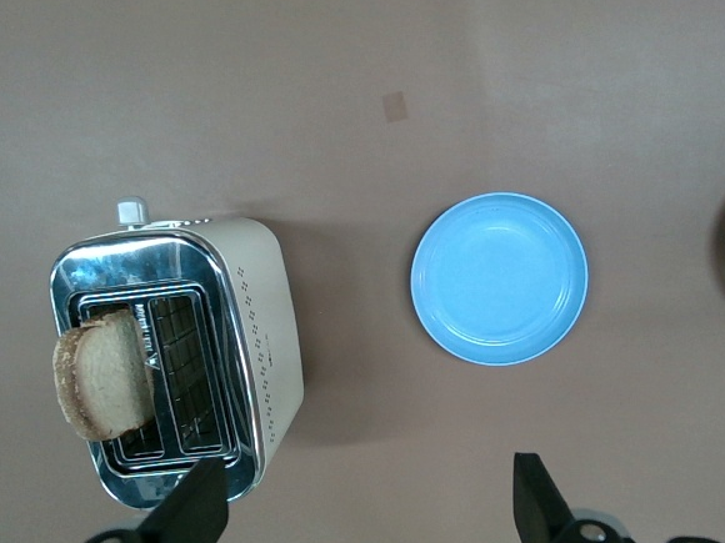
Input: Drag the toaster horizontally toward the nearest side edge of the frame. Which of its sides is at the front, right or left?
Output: Left
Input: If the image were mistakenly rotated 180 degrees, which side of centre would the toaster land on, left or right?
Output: Right
